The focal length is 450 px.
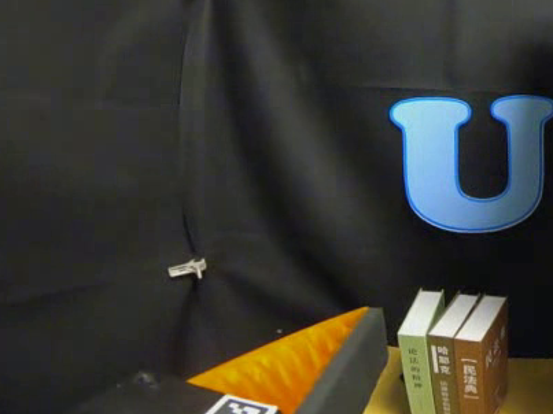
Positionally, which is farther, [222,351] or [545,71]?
[222,351]

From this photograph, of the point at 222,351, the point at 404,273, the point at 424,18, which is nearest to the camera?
the point at 424,18

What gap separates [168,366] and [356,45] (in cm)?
94.4

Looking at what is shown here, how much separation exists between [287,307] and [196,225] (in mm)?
300

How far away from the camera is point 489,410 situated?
596mm

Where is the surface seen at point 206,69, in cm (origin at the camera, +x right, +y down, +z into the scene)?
(-18.1, -34.0, 98.7)

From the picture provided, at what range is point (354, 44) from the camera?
0.842m

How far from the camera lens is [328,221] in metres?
0.970

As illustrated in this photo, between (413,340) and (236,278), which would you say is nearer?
(413,340)

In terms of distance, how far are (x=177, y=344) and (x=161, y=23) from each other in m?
0.819

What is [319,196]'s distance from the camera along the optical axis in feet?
3.156

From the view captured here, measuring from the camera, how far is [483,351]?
1.817 ft

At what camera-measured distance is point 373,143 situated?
2.892 ft

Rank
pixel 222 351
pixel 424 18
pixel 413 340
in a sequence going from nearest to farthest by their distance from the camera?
1. pixel 413 340
2. pixel 424 18
3. pixel 222 351

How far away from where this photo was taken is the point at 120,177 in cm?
89.6

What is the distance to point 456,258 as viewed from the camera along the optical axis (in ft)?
2.858

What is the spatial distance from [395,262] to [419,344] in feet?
1.168

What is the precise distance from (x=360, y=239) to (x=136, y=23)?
2.332ft

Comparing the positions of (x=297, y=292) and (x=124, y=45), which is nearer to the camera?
(x=124, y=45)

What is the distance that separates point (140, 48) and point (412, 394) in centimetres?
89.0

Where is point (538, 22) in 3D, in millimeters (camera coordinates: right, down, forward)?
(484, -399, 653)

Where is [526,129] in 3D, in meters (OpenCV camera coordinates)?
(0.474, -0.161, 0.726)

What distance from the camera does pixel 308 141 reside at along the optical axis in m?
0.942
